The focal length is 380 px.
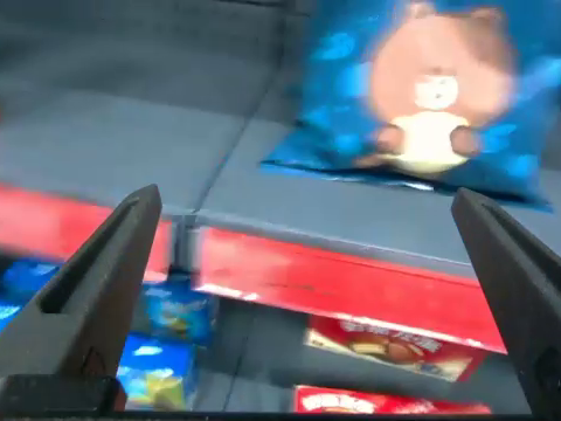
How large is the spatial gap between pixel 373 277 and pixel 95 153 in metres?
0.220

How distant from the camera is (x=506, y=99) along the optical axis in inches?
10.23

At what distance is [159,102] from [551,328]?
1.146 feet

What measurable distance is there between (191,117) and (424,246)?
22.4cm

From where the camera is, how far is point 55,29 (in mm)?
461

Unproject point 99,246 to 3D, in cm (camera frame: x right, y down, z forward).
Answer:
(-4.4, 0.9, 9.3)

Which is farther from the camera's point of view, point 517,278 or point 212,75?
point 212,75

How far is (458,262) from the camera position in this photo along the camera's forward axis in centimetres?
23.3

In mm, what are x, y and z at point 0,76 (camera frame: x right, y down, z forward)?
(-266, -127, 363)

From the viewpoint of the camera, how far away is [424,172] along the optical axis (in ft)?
0.931

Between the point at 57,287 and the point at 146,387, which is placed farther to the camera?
the point at 146,387

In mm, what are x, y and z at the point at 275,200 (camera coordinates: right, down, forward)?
(-4, -7, 265)

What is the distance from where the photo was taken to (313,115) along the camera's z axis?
10.79 inches

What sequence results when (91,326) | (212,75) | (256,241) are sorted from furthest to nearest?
(212,75) → (256,241) → (91,326)

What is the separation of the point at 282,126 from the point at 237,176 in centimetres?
8.5

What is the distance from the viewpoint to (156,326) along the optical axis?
60.2 cm

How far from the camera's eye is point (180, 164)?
0.288 meters

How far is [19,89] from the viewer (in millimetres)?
348

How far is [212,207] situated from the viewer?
0.830 feet

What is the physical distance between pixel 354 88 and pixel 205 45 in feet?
0.946

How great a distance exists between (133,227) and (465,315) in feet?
0.708

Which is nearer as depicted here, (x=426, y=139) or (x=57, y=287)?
(x=57, y=287)

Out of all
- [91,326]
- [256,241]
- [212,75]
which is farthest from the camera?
[212,75]
